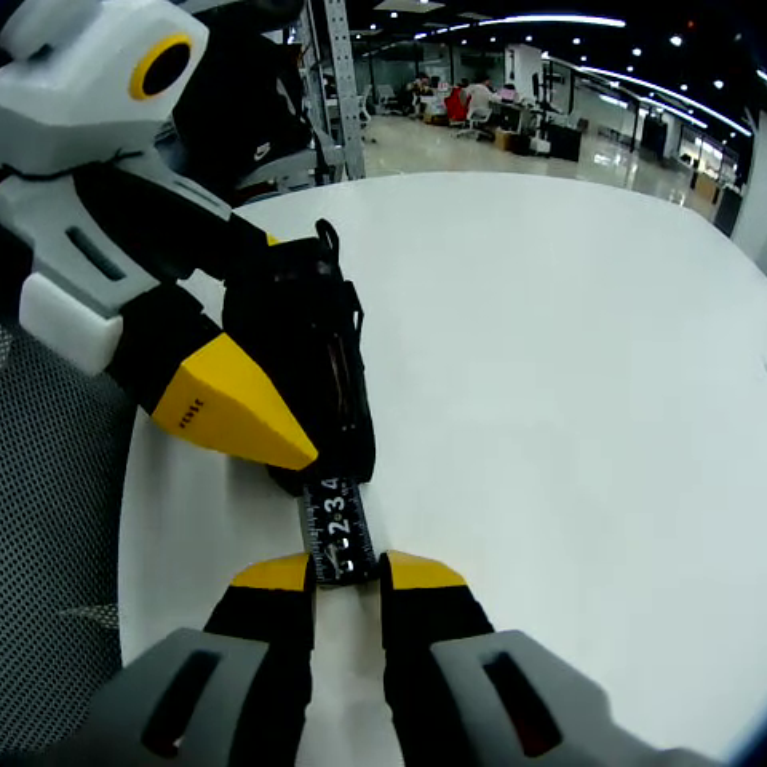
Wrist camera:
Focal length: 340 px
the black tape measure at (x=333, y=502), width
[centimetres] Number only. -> 2.2
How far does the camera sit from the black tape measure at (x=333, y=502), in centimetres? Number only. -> 12.5
